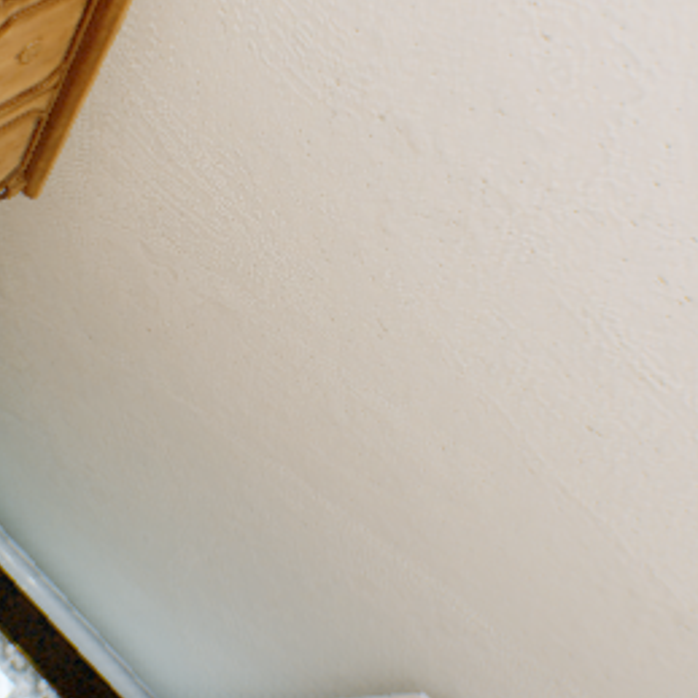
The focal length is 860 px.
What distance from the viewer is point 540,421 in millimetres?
3579

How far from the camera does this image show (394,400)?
3.98m

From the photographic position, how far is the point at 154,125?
145 inches

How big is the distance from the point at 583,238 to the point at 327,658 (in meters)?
4.00

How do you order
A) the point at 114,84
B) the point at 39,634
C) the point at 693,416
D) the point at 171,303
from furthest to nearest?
1. the point at 39,634
2. the point at 171,303
3. the point at 114,84
4. the point at 693,416

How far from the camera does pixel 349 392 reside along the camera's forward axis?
13.5ft

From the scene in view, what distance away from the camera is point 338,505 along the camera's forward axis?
4776mm

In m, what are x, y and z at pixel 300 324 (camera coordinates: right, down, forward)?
(-0.24, -0.13, 4.00)

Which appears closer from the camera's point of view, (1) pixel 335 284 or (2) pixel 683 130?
(2) pixel 683 130

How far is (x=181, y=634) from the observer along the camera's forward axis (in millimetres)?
7302

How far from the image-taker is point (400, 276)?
348 cm

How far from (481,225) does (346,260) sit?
0.67 meters

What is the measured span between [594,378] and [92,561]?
5.50 metres

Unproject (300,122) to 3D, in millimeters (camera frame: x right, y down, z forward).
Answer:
(-193, -883, 3240)

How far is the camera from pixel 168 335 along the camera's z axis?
4.67 meters

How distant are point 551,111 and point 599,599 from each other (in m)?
2.32

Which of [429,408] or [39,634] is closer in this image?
[429,408]

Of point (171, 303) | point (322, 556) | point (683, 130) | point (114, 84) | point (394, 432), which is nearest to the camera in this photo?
point (683, 130)

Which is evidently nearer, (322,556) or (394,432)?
(394,432)

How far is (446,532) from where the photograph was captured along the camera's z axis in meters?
4.39

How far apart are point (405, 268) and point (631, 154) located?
103 cm

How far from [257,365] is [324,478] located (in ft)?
2.44

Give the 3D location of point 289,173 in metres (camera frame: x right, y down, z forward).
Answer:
(-0.25, -0.72, 3.44)
